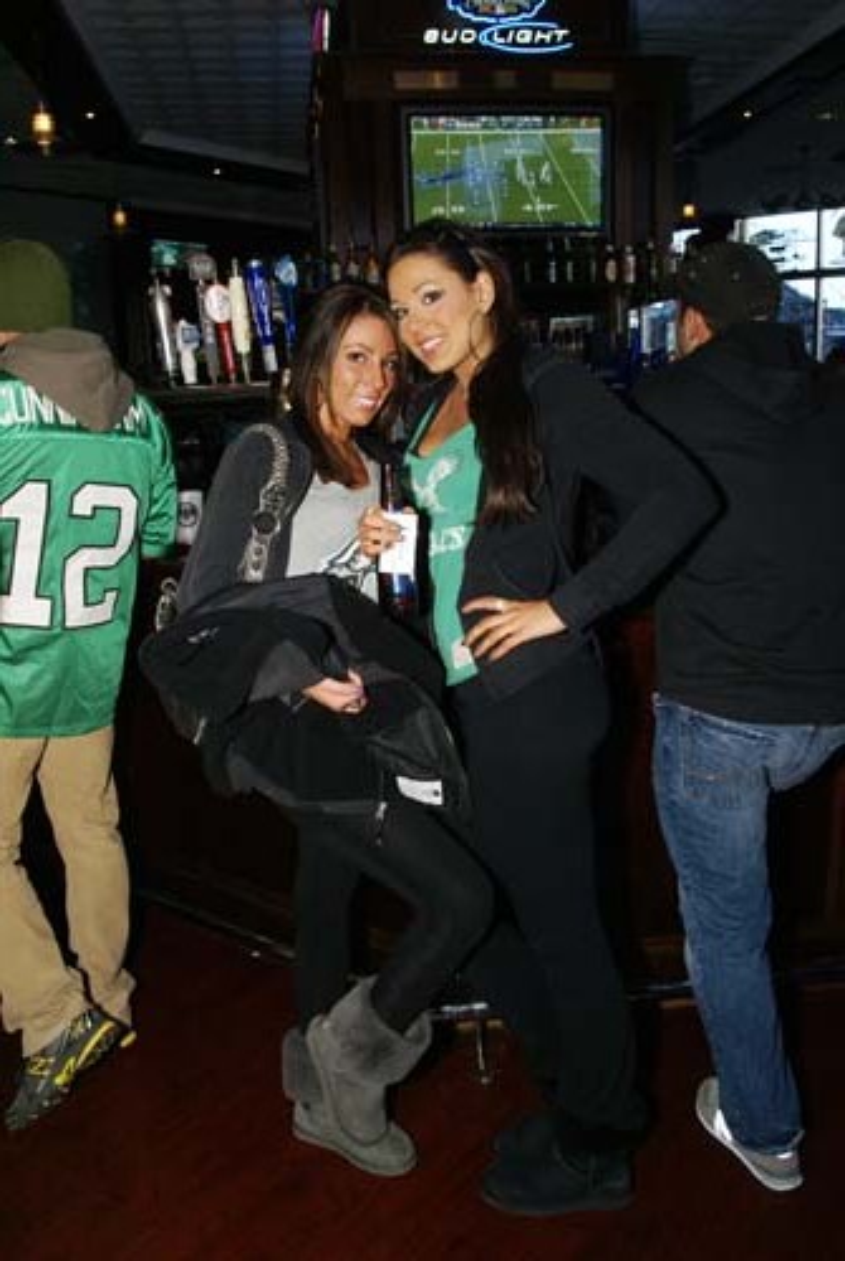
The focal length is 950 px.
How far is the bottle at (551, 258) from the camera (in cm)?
504.3
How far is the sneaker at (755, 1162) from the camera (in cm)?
189.9
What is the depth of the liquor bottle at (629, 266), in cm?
505.1
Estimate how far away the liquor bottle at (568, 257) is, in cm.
504.5
